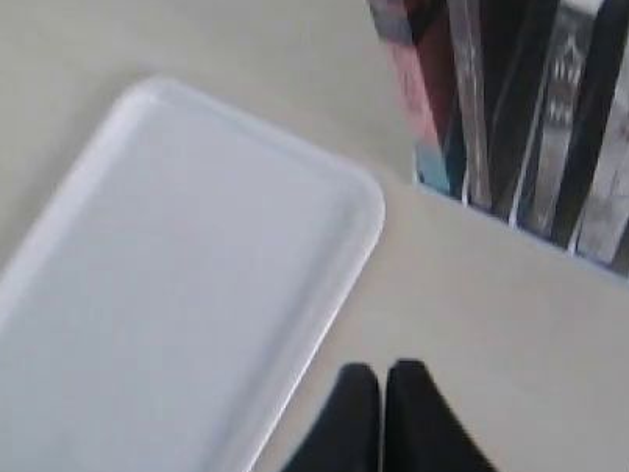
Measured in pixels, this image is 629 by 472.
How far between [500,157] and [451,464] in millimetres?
275

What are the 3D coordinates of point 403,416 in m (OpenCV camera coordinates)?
(0.011, 0.023, 0.098)

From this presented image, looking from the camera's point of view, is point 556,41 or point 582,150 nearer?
point 556,41

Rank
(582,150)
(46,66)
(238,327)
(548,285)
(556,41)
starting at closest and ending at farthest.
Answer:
(556,41) → (582,150) → (548,285) → (238,327) → (46,66)

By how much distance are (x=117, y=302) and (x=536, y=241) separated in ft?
0.781

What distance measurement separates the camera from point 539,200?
0.342 m

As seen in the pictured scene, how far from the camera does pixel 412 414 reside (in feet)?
0.322

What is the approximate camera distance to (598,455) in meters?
0.360

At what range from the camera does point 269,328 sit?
0.423 m

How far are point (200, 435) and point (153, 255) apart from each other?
0.353 feet

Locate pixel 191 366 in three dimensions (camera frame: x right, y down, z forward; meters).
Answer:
(-0.066, 0.071, 0.429)

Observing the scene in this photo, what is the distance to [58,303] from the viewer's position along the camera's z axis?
1.527ft

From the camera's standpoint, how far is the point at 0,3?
1.847ft

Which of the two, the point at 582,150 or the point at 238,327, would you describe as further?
the point at 238,327

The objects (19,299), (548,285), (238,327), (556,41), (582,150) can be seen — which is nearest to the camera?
(556,41)

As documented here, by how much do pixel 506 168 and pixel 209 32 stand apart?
0.239 m

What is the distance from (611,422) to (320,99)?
244 mm

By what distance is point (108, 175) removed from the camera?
0.484m

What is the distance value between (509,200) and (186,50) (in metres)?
0.241

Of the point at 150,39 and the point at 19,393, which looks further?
the point at 150,39

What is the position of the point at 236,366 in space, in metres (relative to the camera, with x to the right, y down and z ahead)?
(-0.041, 0.070, 0.422)

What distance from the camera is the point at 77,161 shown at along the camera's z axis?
19.47 inches

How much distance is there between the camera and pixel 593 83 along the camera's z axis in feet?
0.742
